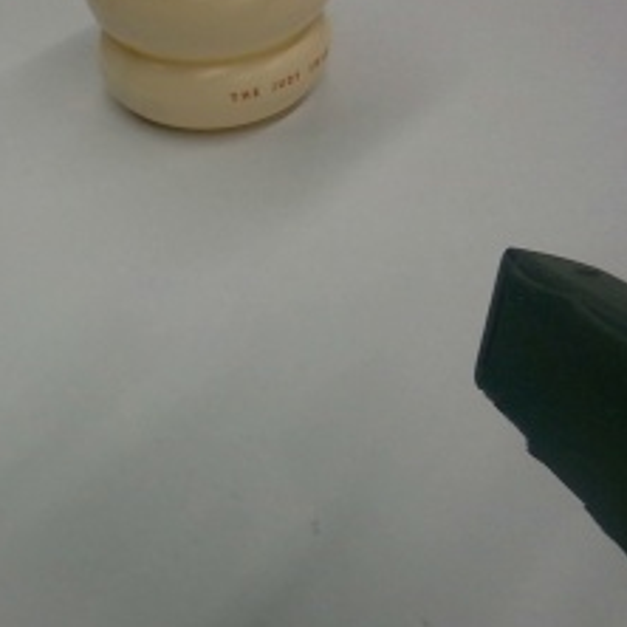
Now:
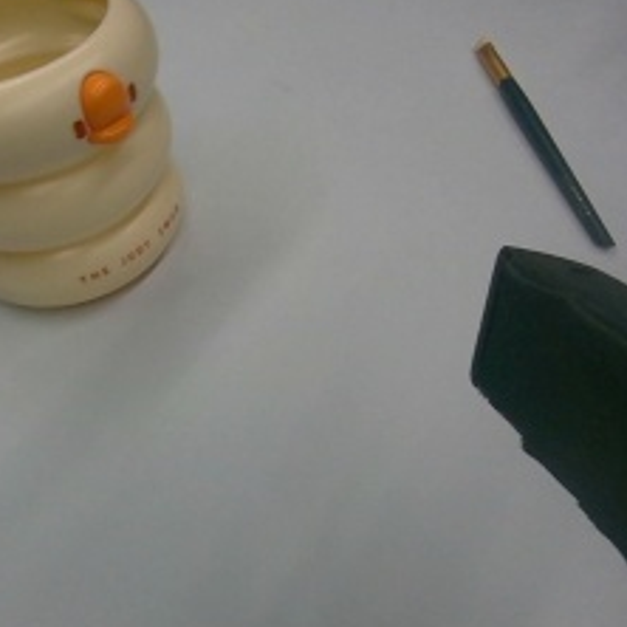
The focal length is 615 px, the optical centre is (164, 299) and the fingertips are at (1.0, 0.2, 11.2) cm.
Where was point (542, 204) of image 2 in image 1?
out of view
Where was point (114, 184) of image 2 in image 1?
[280, 3]
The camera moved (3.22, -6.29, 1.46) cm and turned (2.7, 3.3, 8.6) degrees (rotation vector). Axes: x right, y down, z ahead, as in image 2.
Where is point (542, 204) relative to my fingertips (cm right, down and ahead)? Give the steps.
Same point in image 1: out of view, so can't triangulate
Depth by eye: about 24.8 cm
Right of the camera: about 15.4 cm
Down from the camera: about -3.9 cm
From the fingertips = (right, down, depth) - fingertips = (15.4, -3.9, 24.8) - (1.0, 0.2, 11.2) = (14.4, -4.1, 13.6) cm
Would closing now pinch that exact spot? no
